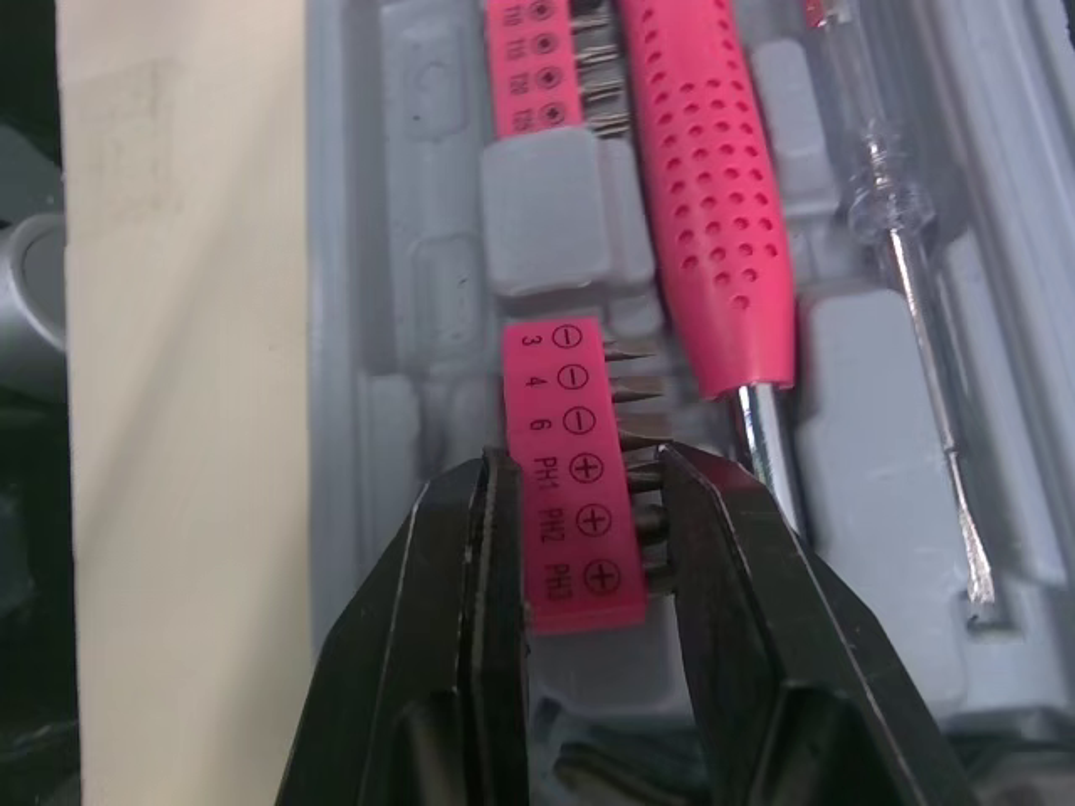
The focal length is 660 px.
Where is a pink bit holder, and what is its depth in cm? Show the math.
Location: (570, 479)
Edges: (553, 319), (591, 631)
Apparent size = √((591 − 553)² + (631 − 319)²) = 314 px
True size ≈ 4.9 cm
Distance from the camera = focal length × true size ÷ apparent size = 660 × 4.9 ÷ 314 = 10.3 cm
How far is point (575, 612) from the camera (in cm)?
9.5
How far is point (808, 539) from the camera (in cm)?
9.6
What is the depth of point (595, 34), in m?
0.125
